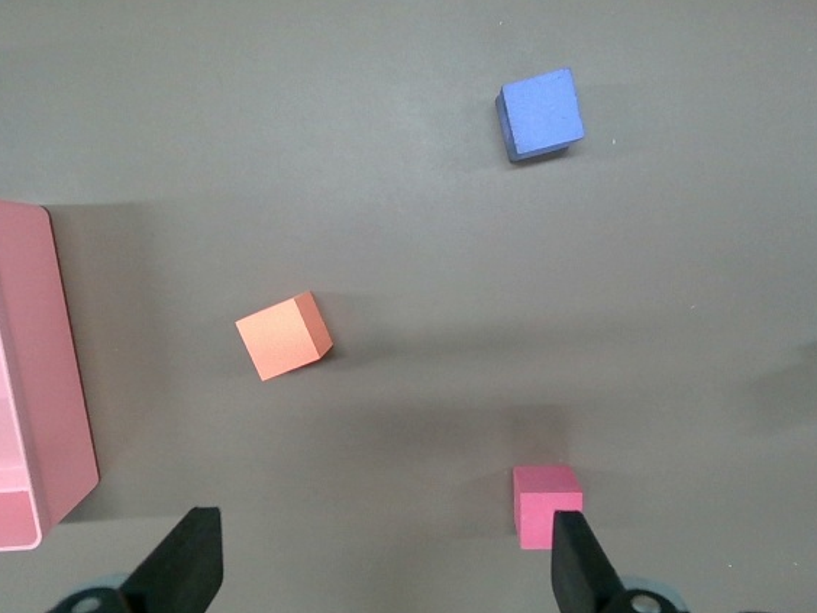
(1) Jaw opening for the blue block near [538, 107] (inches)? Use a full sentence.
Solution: The breadth of the blue block near [538, 107] is about 2.5 in.
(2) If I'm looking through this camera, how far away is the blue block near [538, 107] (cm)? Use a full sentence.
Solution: From where the picture was taken, the blue block near [538, 107] is about 46.9 cm away.
